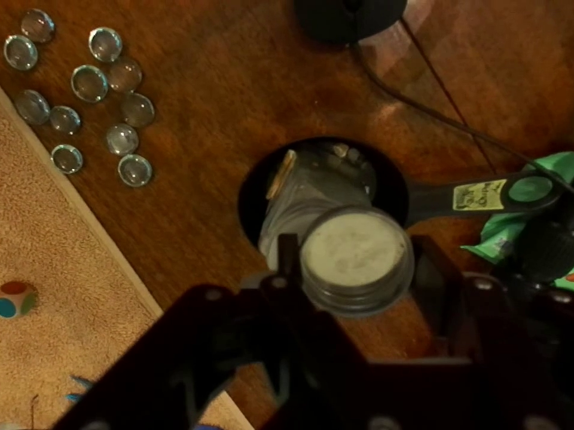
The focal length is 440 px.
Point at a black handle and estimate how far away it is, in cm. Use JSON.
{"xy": [475, 197], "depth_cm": 23.3}
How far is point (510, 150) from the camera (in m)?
0.228
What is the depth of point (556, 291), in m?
0.120
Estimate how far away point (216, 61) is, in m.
0.252
